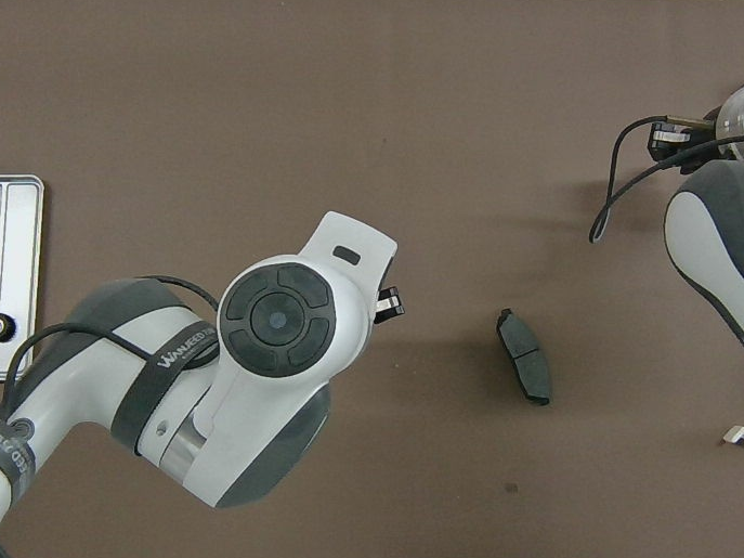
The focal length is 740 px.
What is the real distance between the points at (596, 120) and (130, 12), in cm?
59.2
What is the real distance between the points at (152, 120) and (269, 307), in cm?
54.4
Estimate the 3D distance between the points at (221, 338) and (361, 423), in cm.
43.8
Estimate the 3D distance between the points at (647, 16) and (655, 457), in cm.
53.9
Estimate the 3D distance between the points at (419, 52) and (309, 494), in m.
0.549
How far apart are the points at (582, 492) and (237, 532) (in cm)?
39.6
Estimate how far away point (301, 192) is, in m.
0.893
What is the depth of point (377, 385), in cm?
86.3
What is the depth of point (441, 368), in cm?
86.8
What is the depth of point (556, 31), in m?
0.927
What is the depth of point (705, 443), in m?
0.855
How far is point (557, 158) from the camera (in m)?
0.899
